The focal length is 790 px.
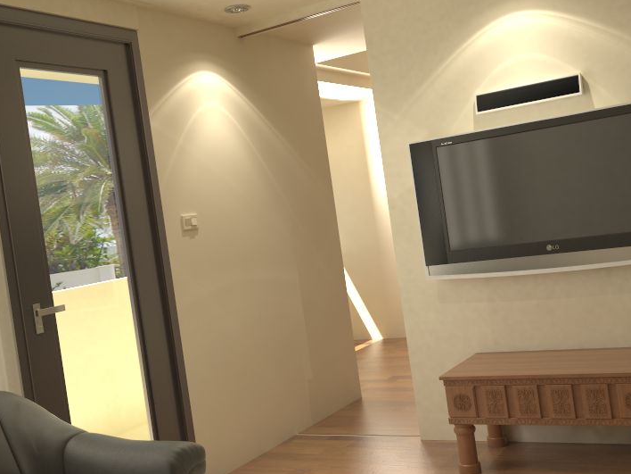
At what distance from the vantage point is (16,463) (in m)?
2.87

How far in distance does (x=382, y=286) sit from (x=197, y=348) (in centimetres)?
410

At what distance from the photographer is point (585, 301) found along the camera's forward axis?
13.1ft

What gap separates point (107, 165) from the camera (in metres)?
4.03

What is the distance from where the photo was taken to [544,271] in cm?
398

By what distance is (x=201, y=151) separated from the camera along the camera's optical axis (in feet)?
15.0

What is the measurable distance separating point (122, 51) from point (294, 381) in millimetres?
2300

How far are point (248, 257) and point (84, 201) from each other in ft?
4.04

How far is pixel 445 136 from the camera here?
4.19 meters

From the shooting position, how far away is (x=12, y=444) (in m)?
2.90

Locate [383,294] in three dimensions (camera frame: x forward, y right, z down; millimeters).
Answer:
(8253, 715, 596)

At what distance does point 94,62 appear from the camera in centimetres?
399

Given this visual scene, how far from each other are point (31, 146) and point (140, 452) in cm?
161

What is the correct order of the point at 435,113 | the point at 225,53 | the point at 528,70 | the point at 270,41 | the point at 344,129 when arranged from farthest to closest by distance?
the point at 344,129 → the point at 270,41 → the point at 225,53 → the point at 435,113 → the point at 528,70

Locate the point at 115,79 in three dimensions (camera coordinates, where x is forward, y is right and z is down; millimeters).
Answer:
(4098, -1024, -810)

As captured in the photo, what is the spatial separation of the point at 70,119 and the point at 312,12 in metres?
1.60

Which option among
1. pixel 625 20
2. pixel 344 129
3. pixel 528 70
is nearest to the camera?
pixel 625 20

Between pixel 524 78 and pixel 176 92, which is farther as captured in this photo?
pixel 176 92

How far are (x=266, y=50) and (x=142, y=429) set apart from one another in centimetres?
258

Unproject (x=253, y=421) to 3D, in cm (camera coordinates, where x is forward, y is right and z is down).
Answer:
(472, -37, 109)

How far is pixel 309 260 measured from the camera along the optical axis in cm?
543

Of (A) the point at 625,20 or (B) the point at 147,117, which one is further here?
(B) the point at 147,117

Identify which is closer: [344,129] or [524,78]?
[524,78]
